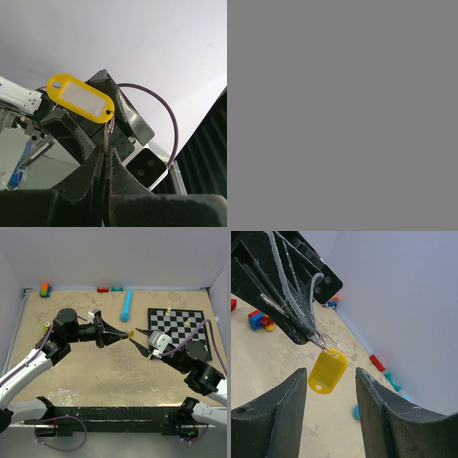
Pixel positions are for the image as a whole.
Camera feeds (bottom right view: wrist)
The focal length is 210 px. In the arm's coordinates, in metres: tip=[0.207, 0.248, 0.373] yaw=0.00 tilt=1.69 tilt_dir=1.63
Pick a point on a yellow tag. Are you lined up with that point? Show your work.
Yellow tag: pixel (327, 372)
Spot straight below the gripper: (329, 383)
Gap right in the picture: about -0.004 m
Gap up in the picture: about 0.005 m
Picture right, in the arm's axes = (cos(yaw), sin(yaw)) = (cos(0.00), sin(0.00)) = (1.000, 0.000)
Picture up, in the arm's axes = (-sin(yaw), cos(yaw)) = (0.000, 1.000)
Move = gap right * picture right + gap up * picture up = -0.004 * (1.000, 0.000) + 0.005 * (0.000, 1.000) = (-0.004, 0.005) m
Target = tip + move = (0.207, 0.248) + (-0.004, 0.005) = (0.203, 0.253) m
Length of the move = sqrt((-0.004)^2 + 0.005^2) = 0.006 m
Lined up (within 0.02 m)? 0.006 < 0.02, so yes
